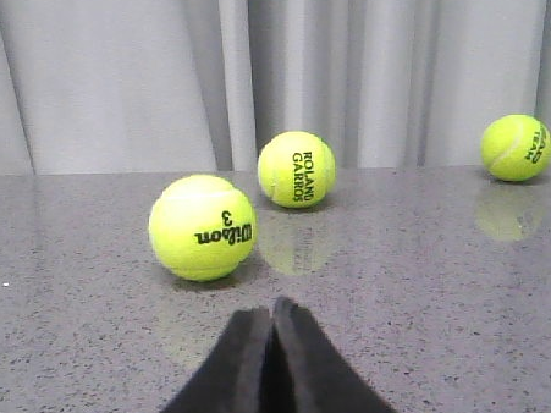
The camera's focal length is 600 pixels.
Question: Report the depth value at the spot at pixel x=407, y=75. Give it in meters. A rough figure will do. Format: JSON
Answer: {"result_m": 0.65}

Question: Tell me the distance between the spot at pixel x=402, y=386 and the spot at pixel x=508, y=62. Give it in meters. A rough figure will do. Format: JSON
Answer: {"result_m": 0.48}

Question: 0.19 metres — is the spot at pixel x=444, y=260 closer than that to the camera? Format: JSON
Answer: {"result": false}

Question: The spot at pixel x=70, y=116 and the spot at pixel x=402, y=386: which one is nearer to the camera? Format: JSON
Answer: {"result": "spot at pixel x=402, y=386"}

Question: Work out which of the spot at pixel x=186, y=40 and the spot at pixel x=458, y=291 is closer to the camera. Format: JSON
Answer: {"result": "spot at pixel x=458, y=291"}

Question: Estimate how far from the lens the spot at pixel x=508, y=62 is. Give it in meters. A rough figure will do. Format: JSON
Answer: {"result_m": 0.65}

